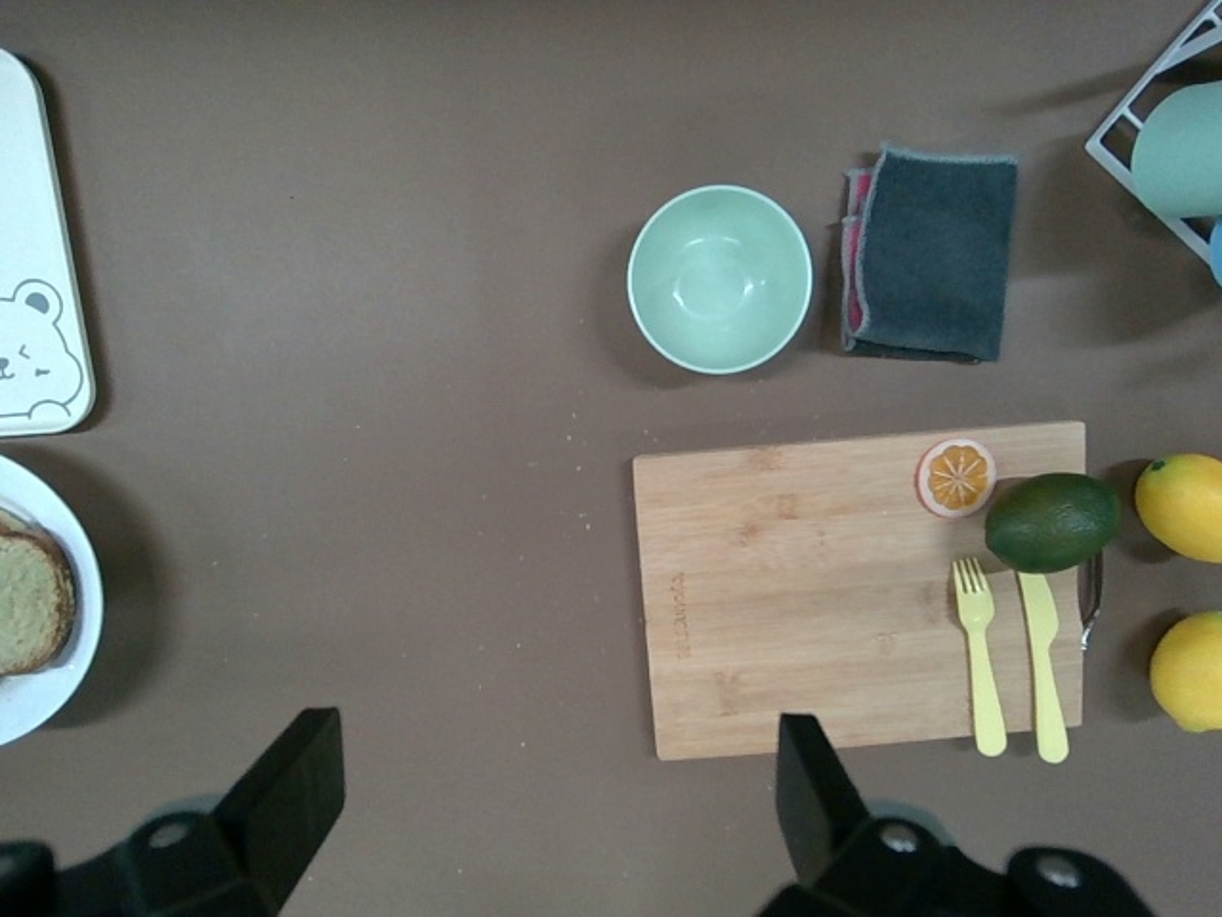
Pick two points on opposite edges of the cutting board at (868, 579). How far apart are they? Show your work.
Real size ≈ 23.6 cm
Endpoints: (857, 440), (882, 743)
Apparent size = √((882 − 857)² + (743 − 440)²) = 304 px
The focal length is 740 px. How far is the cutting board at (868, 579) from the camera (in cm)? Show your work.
Distance from the camera = focal length × real size ÷ apparent size = 740 × 23.6 ÷ 304 = 57.4 cm
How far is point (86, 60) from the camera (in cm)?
50.9
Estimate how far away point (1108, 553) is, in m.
0.55
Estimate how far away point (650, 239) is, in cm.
48.4
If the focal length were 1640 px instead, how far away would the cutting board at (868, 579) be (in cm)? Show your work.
Distance from the camera = focal length × real size ÷ apparent size = 1640 × 23.6 ÷ 304 = 127.3 cm
